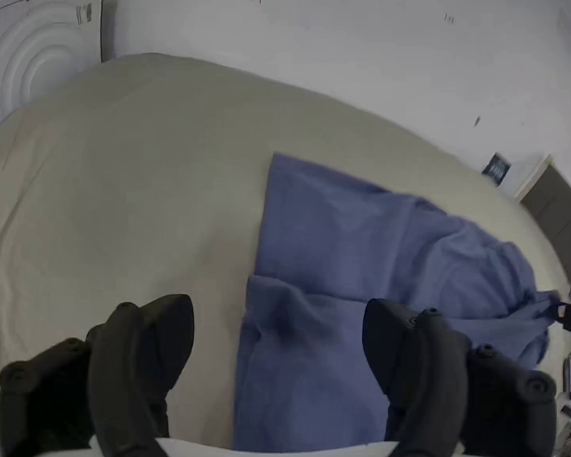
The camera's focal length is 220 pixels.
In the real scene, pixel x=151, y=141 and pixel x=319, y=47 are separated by 64.4 centimetres, point to point.
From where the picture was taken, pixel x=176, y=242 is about 19.7 centimetres away.
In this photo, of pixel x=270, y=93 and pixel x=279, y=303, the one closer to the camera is pixel x=279, y=303.
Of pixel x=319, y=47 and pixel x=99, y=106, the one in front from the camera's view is pixel x=99, y=106.
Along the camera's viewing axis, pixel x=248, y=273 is 20.1 centimetres out.
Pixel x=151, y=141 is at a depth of 27.0 centimetres.
